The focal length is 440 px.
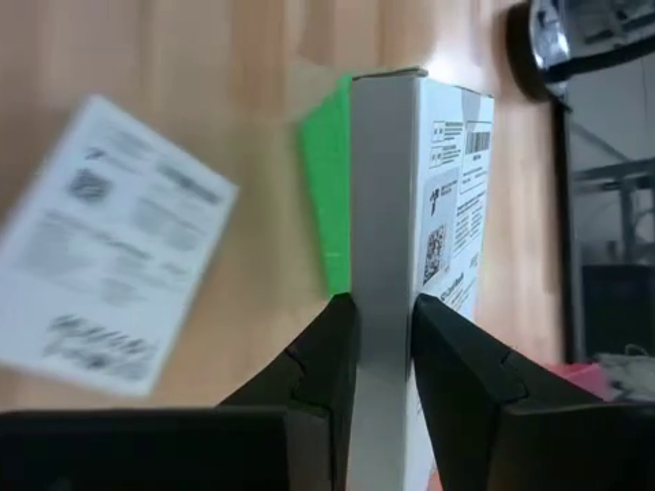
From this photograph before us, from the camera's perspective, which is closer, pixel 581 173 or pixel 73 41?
pixel 73 41

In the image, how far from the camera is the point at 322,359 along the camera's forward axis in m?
0.072

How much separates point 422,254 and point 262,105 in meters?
0.214

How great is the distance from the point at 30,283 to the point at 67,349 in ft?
0.101

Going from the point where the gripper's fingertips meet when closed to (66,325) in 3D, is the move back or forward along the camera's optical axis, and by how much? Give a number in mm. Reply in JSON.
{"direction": "forward", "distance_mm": 78}

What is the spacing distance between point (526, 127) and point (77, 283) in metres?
0.520

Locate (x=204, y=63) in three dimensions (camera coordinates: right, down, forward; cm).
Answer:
(-7.0, -10.4, 25.6)

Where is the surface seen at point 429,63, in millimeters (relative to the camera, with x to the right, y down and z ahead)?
(95, -169, 405)

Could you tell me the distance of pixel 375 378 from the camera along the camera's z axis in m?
0.100

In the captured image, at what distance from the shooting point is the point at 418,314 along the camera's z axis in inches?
3.77

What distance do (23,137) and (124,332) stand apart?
0.313ft

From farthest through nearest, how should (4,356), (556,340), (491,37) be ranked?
(556,340)
(491,37)
(4,356)

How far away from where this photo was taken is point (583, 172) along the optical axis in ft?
9.484

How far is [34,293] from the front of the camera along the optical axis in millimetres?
180

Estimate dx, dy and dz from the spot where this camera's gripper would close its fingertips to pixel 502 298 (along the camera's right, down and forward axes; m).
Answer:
(0.174, 0.039, 0.361)

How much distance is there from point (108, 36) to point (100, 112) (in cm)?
5.1

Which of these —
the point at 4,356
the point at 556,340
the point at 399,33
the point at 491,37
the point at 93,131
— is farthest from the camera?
the point at 556,340

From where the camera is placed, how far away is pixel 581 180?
2765 mm

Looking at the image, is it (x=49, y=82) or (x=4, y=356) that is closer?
(x=4, y=356)

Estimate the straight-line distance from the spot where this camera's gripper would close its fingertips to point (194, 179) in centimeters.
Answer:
15.1

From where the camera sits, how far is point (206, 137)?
254 millimetres

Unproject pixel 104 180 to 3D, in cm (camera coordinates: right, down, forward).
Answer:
(-9.8, -2.9, 19.9)

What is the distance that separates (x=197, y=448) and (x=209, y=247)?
201mm

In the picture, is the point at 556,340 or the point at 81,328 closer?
the point at 81,328

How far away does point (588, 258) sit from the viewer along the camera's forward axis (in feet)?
9.258

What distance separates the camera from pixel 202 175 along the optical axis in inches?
8.98

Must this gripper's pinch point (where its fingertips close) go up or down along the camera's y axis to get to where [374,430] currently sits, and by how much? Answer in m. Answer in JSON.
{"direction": "down", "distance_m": 0.026}
